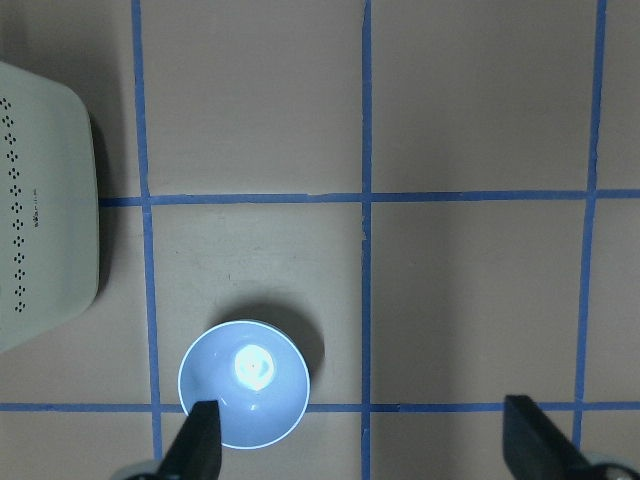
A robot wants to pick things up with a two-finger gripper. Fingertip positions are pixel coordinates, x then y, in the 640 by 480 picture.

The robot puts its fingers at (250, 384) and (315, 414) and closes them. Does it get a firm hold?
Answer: Yes

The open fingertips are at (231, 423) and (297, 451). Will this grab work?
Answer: No

